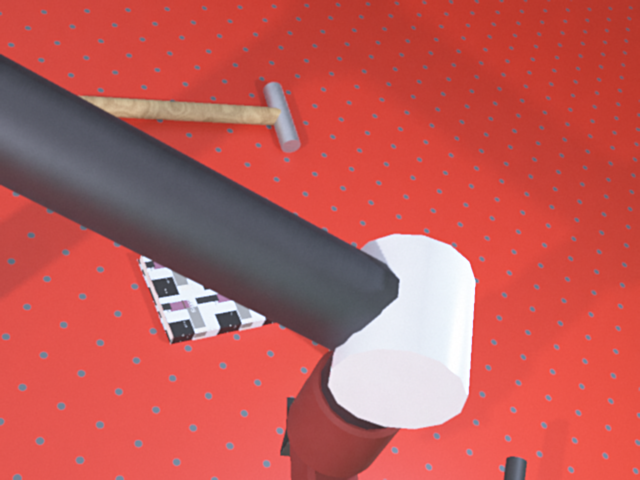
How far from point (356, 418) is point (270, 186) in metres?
0.680

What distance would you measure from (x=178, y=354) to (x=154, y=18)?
56.5cm

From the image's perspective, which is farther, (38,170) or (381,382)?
(381,382)

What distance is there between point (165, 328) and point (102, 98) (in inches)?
13.14

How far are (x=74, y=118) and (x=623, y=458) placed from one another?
92.2 cm

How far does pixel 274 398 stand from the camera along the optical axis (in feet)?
3.422

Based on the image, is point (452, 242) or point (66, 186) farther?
point (452, 242)

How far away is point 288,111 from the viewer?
1305 mm

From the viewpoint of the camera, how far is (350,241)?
1230 millimetres

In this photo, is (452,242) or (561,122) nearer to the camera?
(452,242)

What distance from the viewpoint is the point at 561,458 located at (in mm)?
1135

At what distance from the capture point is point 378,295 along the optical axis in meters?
0.530

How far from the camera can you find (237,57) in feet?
4.514

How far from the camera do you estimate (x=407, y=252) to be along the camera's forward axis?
0.558m

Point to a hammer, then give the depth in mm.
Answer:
(211, 112), 1253 mm

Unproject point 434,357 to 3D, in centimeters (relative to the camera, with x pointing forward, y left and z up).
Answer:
(51.1, -6.3, -6.4)

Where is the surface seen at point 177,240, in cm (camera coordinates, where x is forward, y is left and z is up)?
(49.5, 7.6, 0.0)

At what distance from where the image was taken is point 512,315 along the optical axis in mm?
1253
